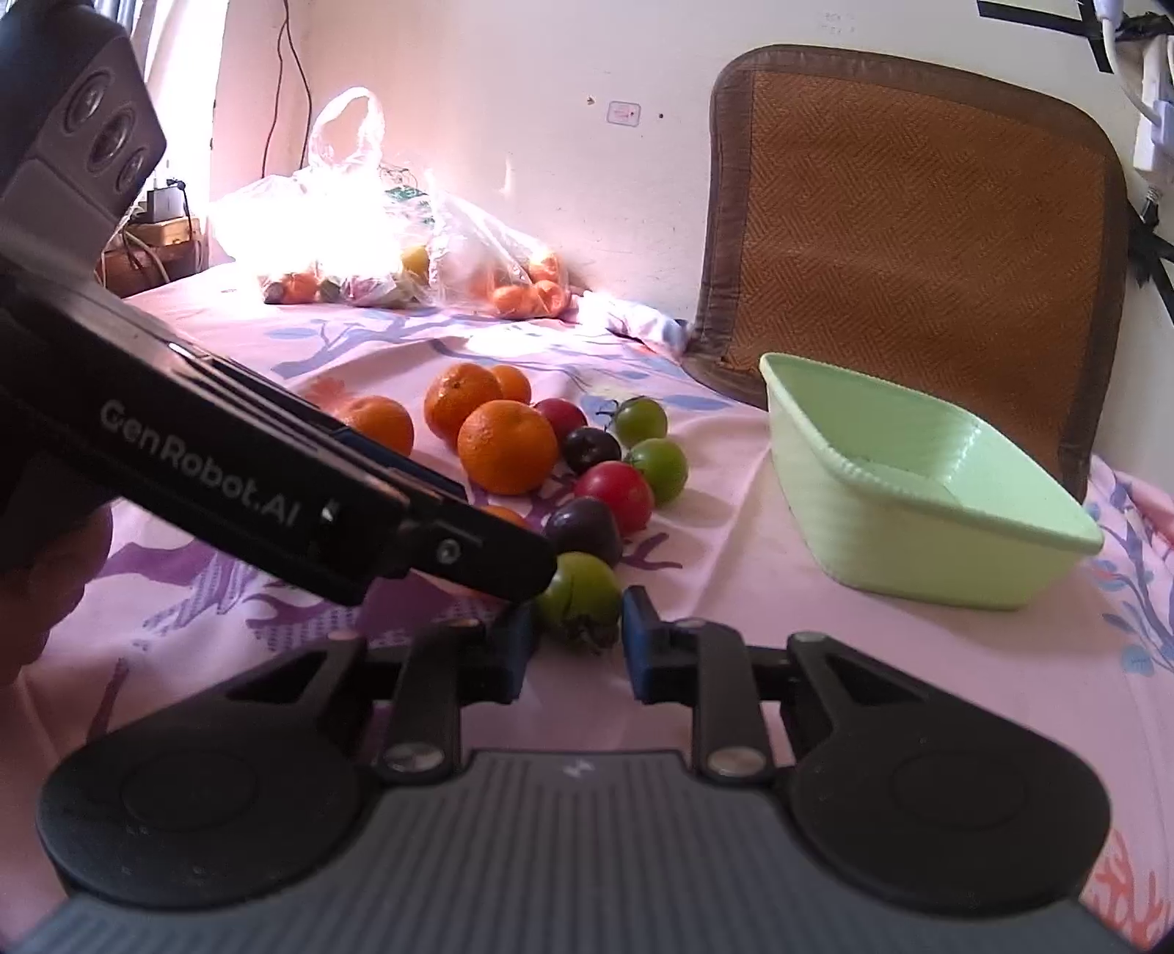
Prompt: How wide must the gripper open to fit around the orange seen at (507, 448)?
A) 2.7 inches
B) 1.6 inches
Response: B)

Prompt: For the log: distance between the green basket seen at (910, 498) and the pink bedsheet seen at (173, 617)?
A) 3.6 inches
B) 5.9 inches
C) 2.2 inches
D) 9.6 inches
Response: D)

Prompt: At what distance from the camera does the orange seen at (507, 448) appear?
A) 3.9 inches
B) 8.4 inches
Response: B)

